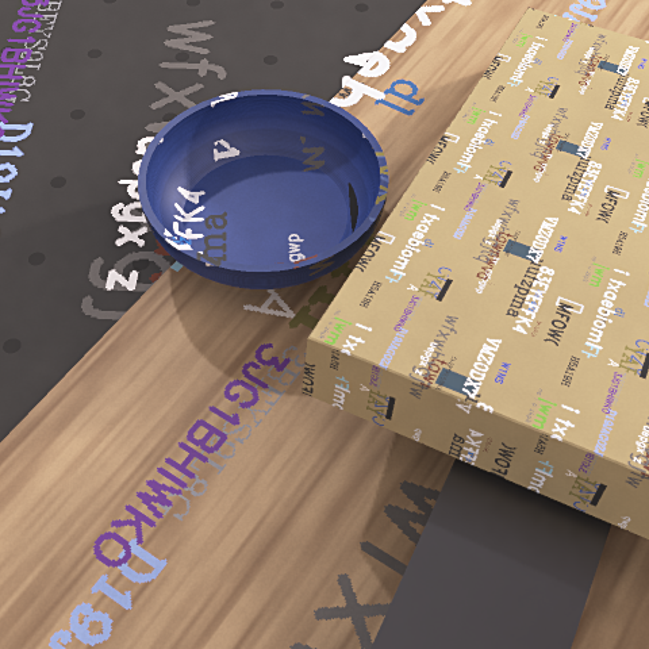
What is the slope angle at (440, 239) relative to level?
about 8°
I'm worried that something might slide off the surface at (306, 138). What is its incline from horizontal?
about 51°
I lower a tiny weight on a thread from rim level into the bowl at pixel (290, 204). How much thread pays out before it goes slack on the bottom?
about 21 mm
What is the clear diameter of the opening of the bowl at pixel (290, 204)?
about 84 mm
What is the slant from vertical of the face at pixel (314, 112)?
about 6°
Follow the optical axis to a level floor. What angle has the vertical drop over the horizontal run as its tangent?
about 55°
